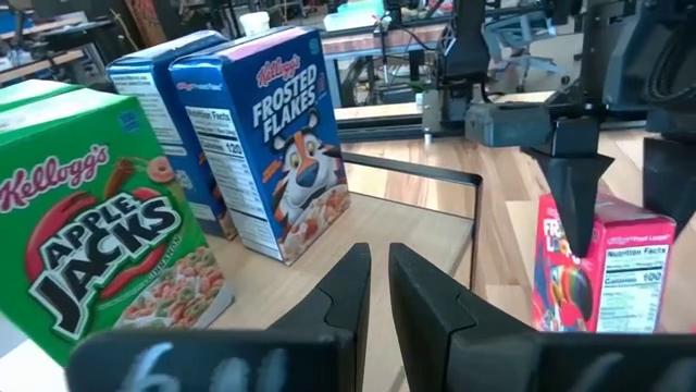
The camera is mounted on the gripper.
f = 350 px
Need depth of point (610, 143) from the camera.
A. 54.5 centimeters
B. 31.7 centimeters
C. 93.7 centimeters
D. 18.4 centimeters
A

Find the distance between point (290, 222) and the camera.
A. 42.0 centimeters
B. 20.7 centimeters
B

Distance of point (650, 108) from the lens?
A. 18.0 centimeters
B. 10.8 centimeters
A

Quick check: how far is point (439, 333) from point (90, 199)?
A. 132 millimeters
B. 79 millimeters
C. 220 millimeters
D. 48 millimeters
A

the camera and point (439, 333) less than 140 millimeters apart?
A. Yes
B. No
A

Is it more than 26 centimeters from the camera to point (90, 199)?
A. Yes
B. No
B

